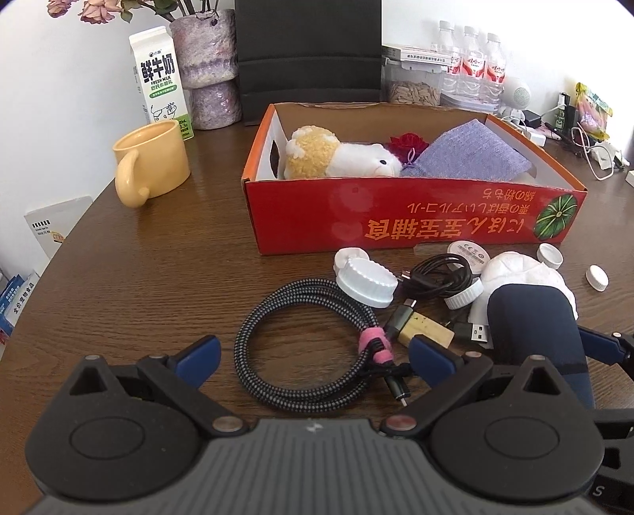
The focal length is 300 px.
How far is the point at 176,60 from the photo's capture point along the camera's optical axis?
400mm

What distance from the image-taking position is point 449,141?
0.293 meters

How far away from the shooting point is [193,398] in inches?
2.65

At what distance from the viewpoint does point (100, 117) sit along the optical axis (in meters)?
0.539

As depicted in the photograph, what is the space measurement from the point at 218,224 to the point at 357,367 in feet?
0.649

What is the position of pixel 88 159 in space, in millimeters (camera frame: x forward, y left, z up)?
(612, 640, 298)

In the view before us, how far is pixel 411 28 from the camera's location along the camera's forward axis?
0.450 m

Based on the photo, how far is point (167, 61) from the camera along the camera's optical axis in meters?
0.368

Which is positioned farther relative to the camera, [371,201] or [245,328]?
[371,201]

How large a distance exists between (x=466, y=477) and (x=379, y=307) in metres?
0.147

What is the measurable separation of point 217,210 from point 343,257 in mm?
154

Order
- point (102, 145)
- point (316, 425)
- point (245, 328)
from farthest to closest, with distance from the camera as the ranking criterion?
point (102, 145) → point (245, 328) → point (316, 425)

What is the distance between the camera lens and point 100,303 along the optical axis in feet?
0.696

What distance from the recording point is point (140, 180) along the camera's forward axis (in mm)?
303

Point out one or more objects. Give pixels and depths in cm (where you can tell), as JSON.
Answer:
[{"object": "table", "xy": [159, 277], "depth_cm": 23.2}, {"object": "lilac fabric pouch", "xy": [468, 159], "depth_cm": 28.1}, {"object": "tangled black cable", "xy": [440, 277]}, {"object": "yellow mug", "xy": [153, 159], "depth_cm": 29.8}, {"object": "plush toy", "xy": [337, 159], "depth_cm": 27.2}, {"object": "coiled braided cable", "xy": [301, 345]}]

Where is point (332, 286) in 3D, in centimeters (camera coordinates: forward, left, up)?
(19.4, -1.1, -1.4)

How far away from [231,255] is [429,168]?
226 mm

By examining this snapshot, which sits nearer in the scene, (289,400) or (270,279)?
(289,400)
